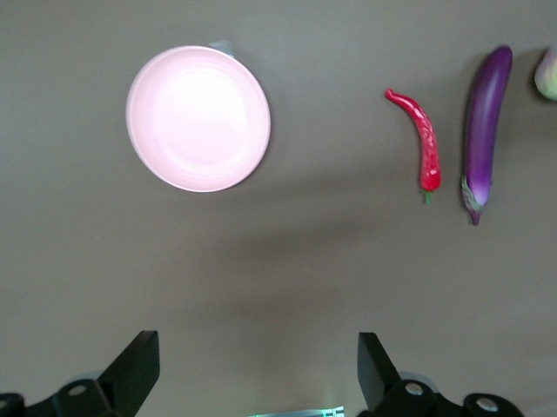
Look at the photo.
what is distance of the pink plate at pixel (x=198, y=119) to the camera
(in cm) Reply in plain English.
In this image, the depth of the pink plate at pixel (x=198, y=119) is roughly 48.2 cm.
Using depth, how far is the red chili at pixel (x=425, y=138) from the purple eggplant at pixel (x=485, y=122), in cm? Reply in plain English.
The direct distance between the red chili at pixel (x=425, y=138) and the purple eggplant at pixel (x=485, y=122) works out to 7.9 cm.
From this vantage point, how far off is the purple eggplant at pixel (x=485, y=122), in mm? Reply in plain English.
The estimated depth of the purple eggplant at pixel (x=485, y=122) from the camera is 458 mm.
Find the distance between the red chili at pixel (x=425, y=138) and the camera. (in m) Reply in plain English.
The z-distance from the camera to the red chili at pixel (x=425, y=138) is 0.480 m.
